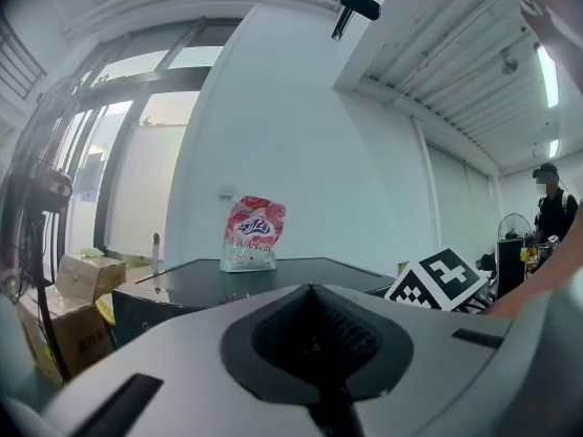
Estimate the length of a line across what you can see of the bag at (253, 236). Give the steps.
Real span ~ 17.7 cm
Opposite edges: (225, 231), (276, 241)
Span in the image = sqrt((276 - 225)**2 + (241 - 231)**2) = 52 px
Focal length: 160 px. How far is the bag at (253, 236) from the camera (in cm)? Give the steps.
Depth = focal length * real span / span in the image = 160 * 17.7 / 52 = 54.5 cm
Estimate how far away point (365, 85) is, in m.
1.476
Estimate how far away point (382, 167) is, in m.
1.411
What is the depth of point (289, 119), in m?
1.201
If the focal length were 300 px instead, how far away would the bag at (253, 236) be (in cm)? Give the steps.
Depth = focal length * real span / span in the image = 300 * 17.7 / 52 = 102.1 cm
